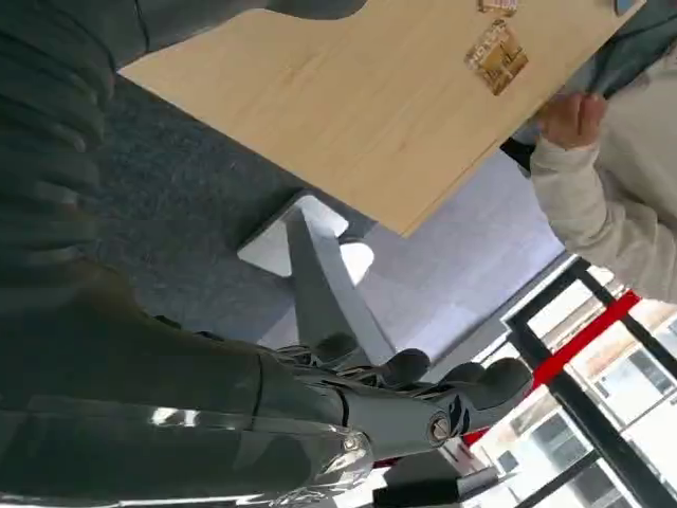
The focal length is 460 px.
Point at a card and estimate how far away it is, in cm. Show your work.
Position in the image: (495, 57)
Opposite edges: (479, 75), (515, 39)
Size in the image = sqrt((515 - 479)**2 + (75 - 39)**2) = 51 px
Physical size ~ 5.3 cm
Depth = focal length * physical size / size in the image = 460 * 5.3 / 51 = 47.8 cm
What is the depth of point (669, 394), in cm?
320.9
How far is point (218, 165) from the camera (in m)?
1.310
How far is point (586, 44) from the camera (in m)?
0.568
